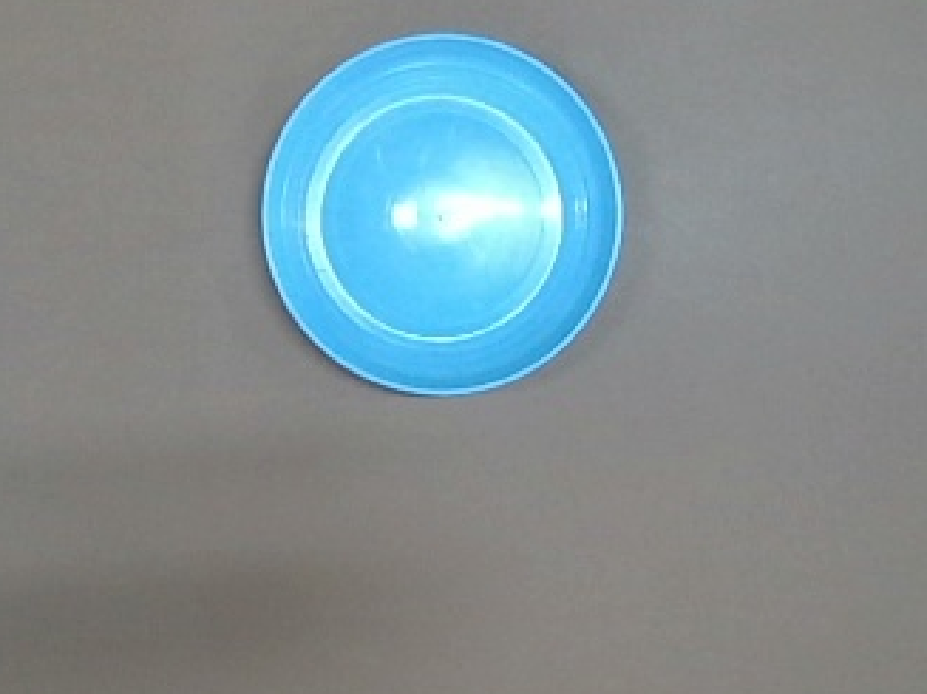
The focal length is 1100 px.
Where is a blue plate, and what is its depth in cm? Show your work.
Position in the image: (440, 196)
Edge pixels: (265, 213), (622, 213)
Size in pixels = 622 - 265 = 357 px
Physical size: about 19.7 cm
Distance = focal length * physical size / size in pixels = 1100 * 19.7 / 357 = 60.7 cm
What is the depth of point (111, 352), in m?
0.633
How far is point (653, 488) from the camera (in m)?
0.636
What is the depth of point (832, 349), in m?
0.630
